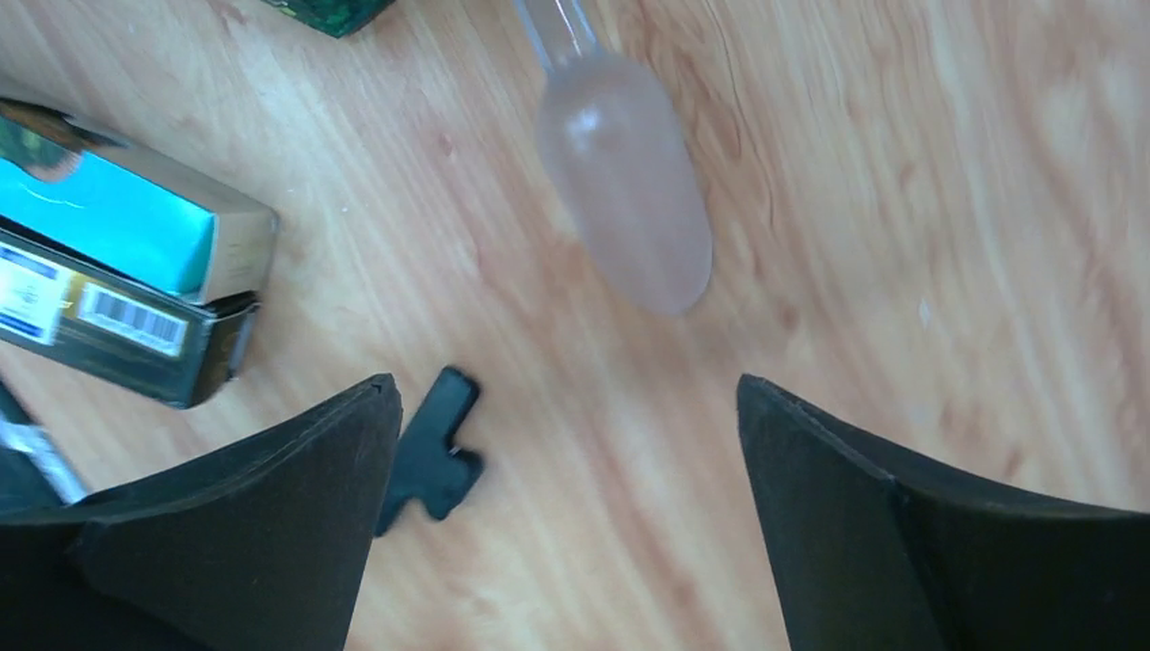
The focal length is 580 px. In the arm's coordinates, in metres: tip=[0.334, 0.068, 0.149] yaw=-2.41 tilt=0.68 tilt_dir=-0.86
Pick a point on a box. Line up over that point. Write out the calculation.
Box: at (94, 190)
Going straight down, the gripper lands at: (567, 303)
Gap right in the picture ≈ -0.187 m
Gap up in the picture ≈ 0.055 m
Picture right, in the arm's axes = (cos(yaw), sin(yaw)) = (cos(-2.41), sin(-2.41)) = (-0.744, -0.668)
Picture up, in the arm's axes = (-sin(yaw), cos(yaw)) = (0.668, -0.744)
Move = gap right * picture right + gap up * picture up = -0.187 * (-0.744, -0.668) + 0.055 * (0.668, -0.744) = (0.176, 0.084) m
Goal = tip + move = (0.334, 0.068) + (0.176, 0.084) = (0.510, 0.152) m
Length of the move = sqrt(0.176^2 + 0.084^2) = 0.195 m
Already lined up (within 0.02 m)? 0.195 >= 0.02, so no
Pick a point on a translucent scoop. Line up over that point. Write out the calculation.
Translucent scoop: at (609, 134)
Going straight down, the gripper lands at: (567, 303)
Gap right in the picture ≈ 0.021 m
Gap up in the picture ≈ 0.078 m
Picture right, in the arm's axes = (cos(yaw), sin(yaw)) = (cos(-2.41), sin(-2.41)) = (-0.744, -0.668)
Picture up, in the arm's axes = (-sin(yaw), cos(yaw)) = (0.668, -0.744)
Move = gap right * picture right + gap up * picture up = 0.021 * (-0.744, -0.668) + 0.078 * (0.668, -0.744) = (0.036, -0.072) m
Goal = tip + move = (0.334, 0.068) + (0.036, -0.072) = (0.370, -0.004) m
Length of the move = sqrt(0.036^2 + (-0.072)^2) = 0.080 m
Already lined up (within 0.02 m)? 0.080 >= 0.02, so no
